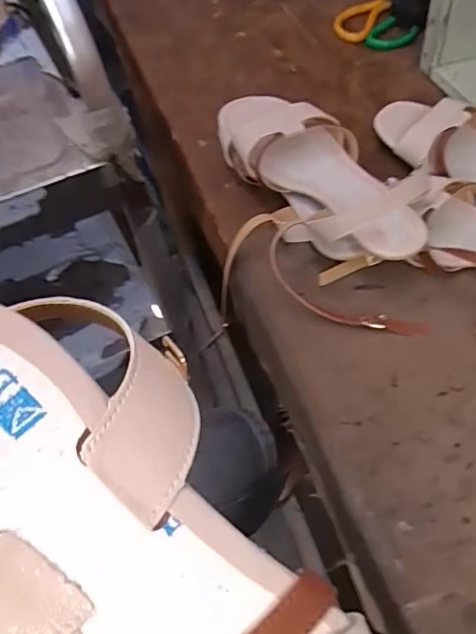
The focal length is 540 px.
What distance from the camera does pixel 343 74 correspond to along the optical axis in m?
0.628

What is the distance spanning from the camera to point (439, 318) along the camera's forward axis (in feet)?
1.367

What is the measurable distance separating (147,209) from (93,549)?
46.6cm

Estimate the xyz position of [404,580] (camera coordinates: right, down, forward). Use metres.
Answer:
(0.098, 0.155, 0.313)

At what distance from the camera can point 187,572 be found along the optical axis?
0.484 feet

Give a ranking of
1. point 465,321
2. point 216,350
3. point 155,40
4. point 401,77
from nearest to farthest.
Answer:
point 465,321, point 401,77, point 155,40, point 216,350

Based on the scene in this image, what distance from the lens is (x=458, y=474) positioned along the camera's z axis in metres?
0.344

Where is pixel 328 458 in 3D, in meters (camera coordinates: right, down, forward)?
(0.062, 0.096, 0.366)

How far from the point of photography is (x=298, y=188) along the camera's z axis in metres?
0.472

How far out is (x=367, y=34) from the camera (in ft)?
2.196

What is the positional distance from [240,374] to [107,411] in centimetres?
93.3

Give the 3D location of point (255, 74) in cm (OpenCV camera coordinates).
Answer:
(2.1, -28.8, 64.3)

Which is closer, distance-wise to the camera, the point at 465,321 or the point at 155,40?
the point at 465,321

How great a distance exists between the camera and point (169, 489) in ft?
0.495

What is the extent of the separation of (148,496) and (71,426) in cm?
2.8

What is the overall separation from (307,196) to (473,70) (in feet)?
0.986

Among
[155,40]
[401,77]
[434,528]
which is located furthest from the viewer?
[155,40]

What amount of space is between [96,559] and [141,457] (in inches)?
1.04

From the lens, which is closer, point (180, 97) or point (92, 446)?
point (92, 446)

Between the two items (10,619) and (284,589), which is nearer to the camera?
(10,619)

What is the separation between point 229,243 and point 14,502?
364 millimetres

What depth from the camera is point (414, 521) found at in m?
0.329

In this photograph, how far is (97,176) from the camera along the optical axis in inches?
20.07
